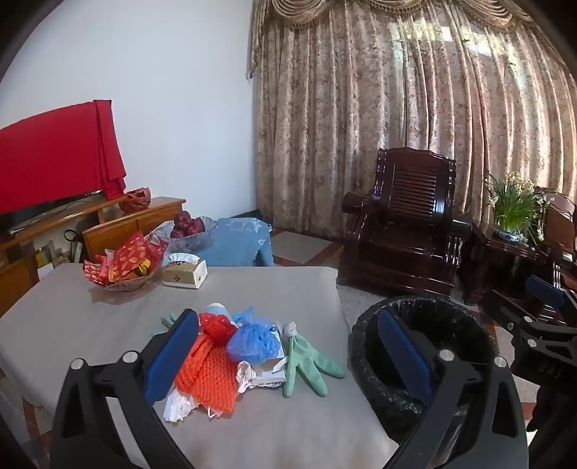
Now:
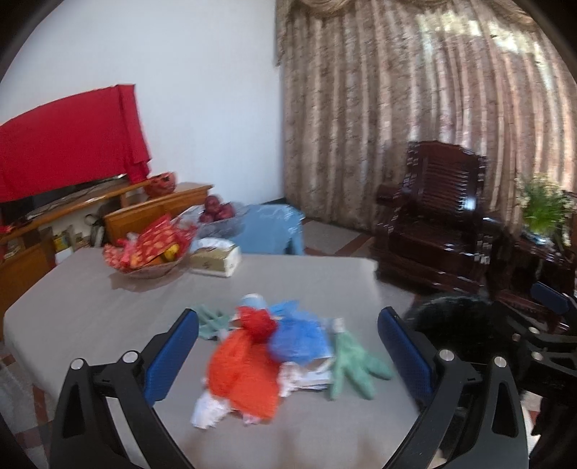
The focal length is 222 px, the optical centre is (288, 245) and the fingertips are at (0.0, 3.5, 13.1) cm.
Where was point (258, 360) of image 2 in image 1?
[218, 360]
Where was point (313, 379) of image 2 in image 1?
[268, 378]
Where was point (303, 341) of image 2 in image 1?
[256, 343]
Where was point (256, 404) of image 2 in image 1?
[217, 400]
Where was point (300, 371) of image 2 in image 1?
[255, 370]
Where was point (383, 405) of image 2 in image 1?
[336, 402]
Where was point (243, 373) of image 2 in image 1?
[205, 372]
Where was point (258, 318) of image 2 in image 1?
[218, 323]
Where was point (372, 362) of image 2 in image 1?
[325, 362]
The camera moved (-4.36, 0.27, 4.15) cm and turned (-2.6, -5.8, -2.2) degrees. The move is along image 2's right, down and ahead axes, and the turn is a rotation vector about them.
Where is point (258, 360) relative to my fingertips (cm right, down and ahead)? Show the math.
Same point in image 1: (218, 360)
Lens distortion: too large to triangulate
Depth by eye ≈ 28.3 cm
Right of the camera ≈ -4.4 cm
Down from the camera ≈ 16.3 cm
From the fingertips = (right, down, depth) − fingertips = (-4.4, 16.3, 28.3) − (0.0, 3.5, 13.1) = (-4.4, 12.8, 15.2) cm
Is that point where the fingertips would close? no
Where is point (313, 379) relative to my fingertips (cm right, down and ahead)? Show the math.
Same point in image 1: (268, 378)
Lens distortion: too large to triangulate
Depth by eye ≈ 27.0 cm
Right of the camera ≈ 3.4 cm
Down from the camera ≈ 18.9 cm
From the fingertips = (right, down, depth) − fingertips = (3.4, 18.9, 27.0) − (0.0, 3.5, 13.1) = (3.4, 15.4, 13.9) cm
Is that point where the fingertips would close? no
